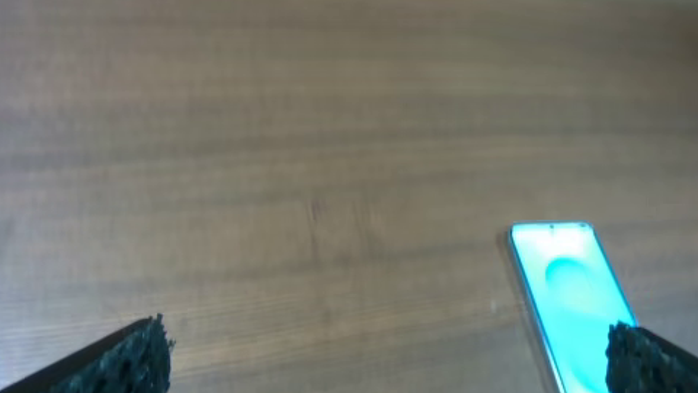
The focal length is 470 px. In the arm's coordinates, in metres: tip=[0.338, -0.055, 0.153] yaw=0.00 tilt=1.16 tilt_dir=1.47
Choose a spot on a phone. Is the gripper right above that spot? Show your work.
Phone: at (579, 304)
Where the gripper would land: below the picture
Gap right in the picture ≈ 0.157 m
Gap up in the picture ≈ 0.097 m
Picture right, in the arm's axes = (cos(yaw), sin(yaw)) = (cos(0.00), sin(0.00)) = (1.000, 0.000)
Picture up, in the arm's axes = (-sin(yaw), cos(yaw)) = (0.000, 1.000)
Move = gap right × picture right + gap up × picture up = 0.157 × (1.000, 0.000) + 0.097 × (0.000, 1.000) = (0.157, 0.097) m
Target = tip + move = (0.338, -0.055) + (0.157, 0.097) = (0.495, 0.042) m
Distance to move = √(0.157² + 0.097²) = 0.185 m
Lined up (within 0.02 m)? 0.185 ≥ 0.02, so no
